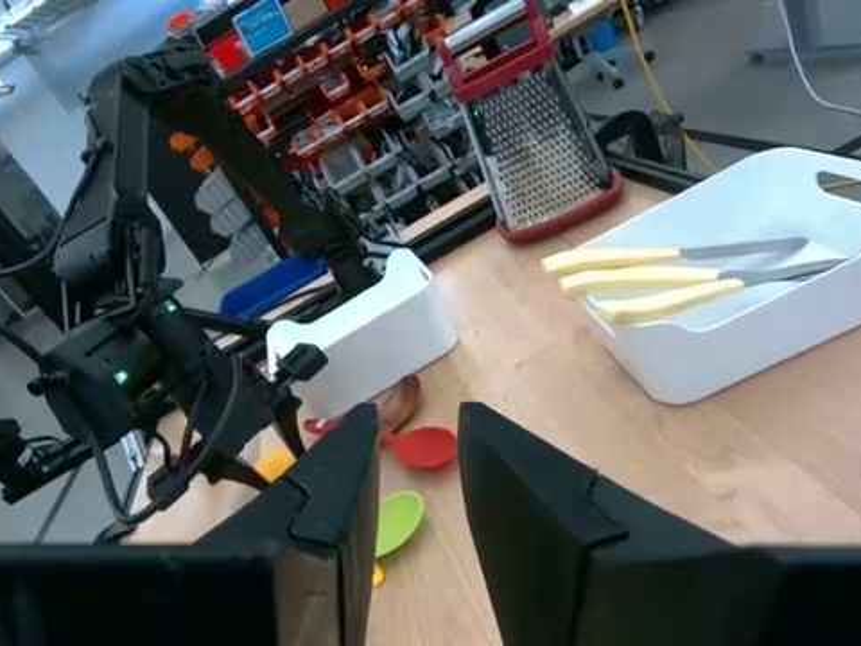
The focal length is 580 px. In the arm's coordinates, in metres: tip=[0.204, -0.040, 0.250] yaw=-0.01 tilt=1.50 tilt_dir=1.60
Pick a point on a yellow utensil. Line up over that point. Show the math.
Yellow utensil: at (574, 261)
Going straight down, the gripper lands: below the picture
Gap right in the picture ≈ 0.098 m
Gap up in the picture ≈ 0.340 m
Picture right, in the arm's axes = (cos(yaw), sin(yaw)) = (cos(-0.01), sin(-0.01)) = (1.000, -0.010)
Picture up, in the arm's axes = (-sin(yaw), cos(yaw)) = (0.010, 1.000)
Move = gap right × picture right + gap up × picture up = 0.098 × (1.000, -0.010) + 0.340 × (0.010, 1.000) = (0.101, 0.339) m
Goal = tip + move = (0.204, -0.040) + (0.101, 0.339) = (0.305, 0.299) m
Distance to move = √(0.101² + 0.339²) = 0.354 m
Lined up to begin with (within 0.02 m)? 0.354 ≥ 0.02, so no
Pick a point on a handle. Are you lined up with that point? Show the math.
Handle: at (634, 311)
Going straight down, the gripper lands: below the picture
Gap right in the picture ≈ 0.105 m
Gap up in the picture ≈ 0.249 m
Picture right, in the arm's axes = (cos(yaw), sin(yaw)) = (cos(-0.01), sin(-0.01)) = (1.000, -0.010)
Picture up, in the arm's axes = (-sin(yaw), cos(yaw)) = (0.010, 1.000)
Move = gap right × picture right + gap up × picture up = 0.105 × (1.000, -0.010) + 0.249 × (0.010, 1.000) = (0.107, 0.248) m
Goal = tip + move = (0.204, -0.040) + (0.107, 0.248) = (0.311, 0.208) m
Distance to move = √(0.107² + 0.248²) = 0.270 m
Lined up (within 0.02 m)? 0.270 ≥ 0.02, so no
